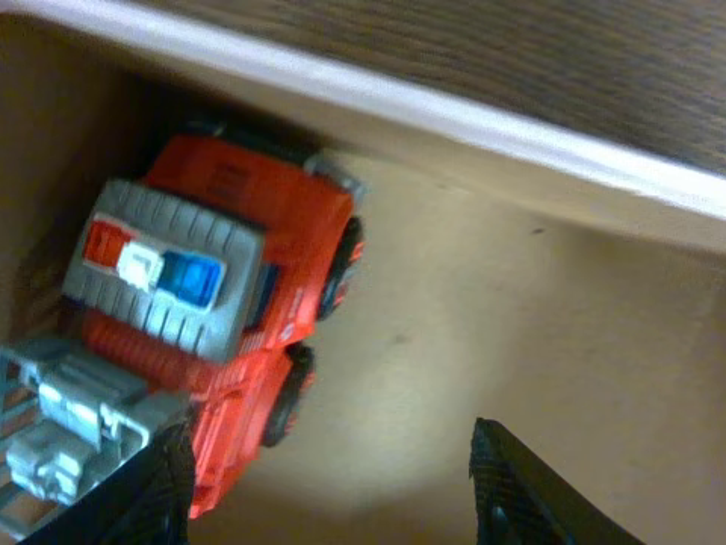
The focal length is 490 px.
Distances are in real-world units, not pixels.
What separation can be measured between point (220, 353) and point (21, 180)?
0.194ft

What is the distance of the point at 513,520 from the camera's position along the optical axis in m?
0.076

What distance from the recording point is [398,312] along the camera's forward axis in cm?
17.1

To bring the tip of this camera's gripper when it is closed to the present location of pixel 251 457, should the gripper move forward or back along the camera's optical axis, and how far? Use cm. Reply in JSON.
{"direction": "forward", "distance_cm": 5.0}

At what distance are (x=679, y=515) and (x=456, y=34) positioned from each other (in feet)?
0.596

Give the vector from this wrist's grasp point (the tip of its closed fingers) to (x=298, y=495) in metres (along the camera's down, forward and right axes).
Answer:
(0.048, 0.086, -0.015)

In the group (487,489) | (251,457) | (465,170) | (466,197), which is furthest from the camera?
(466,197)

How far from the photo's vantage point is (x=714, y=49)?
0.525 ft

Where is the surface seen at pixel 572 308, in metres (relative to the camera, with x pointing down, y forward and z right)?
(0.012, 0.172, 0.070)

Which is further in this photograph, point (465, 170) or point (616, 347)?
point (616, 347)

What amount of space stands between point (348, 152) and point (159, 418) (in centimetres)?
9.8

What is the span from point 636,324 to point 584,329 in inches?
0.65

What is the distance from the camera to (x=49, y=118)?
0.344ft

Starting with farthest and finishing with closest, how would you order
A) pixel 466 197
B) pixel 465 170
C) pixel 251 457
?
pixel 466 197 → pixel 251 457 → pixel 465 170

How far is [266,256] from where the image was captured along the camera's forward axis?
115mm

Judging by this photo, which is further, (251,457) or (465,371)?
(465,371)

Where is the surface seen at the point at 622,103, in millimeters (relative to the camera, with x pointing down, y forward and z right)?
(-54, 162, 82)

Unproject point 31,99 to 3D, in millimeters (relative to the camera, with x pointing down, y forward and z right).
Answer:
(-37, 98, -71)

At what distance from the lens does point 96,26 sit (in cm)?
7.4

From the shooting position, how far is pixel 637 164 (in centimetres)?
7.5

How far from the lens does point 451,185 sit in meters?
0.162

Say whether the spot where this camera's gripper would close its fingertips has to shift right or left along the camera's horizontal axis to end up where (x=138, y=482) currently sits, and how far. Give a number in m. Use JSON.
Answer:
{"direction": "left", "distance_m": 0.023}

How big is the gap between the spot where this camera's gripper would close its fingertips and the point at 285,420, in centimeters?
5.4

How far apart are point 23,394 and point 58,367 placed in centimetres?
1.3

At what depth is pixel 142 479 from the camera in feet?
0.225

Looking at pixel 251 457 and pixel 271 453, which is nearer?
pixel 251 457

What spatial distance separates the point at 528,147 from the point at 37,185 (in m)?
0.106
